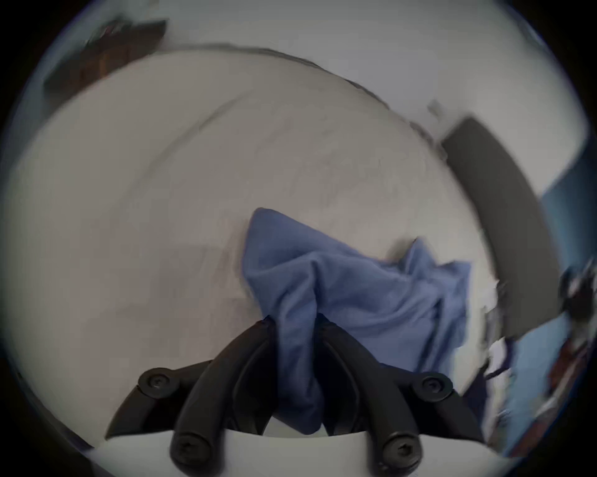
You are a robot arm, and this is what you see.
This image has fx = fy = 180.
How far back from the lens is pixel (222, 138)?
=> 6.4in.
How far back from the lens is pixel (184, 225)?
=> 4.5in.
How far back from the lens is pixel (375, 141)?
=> 12.9in.
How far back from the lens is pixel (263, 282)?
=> 4.4in.
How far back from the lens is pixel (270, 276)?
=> 4.4in.
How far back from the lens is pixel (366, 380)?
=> 1.8in.
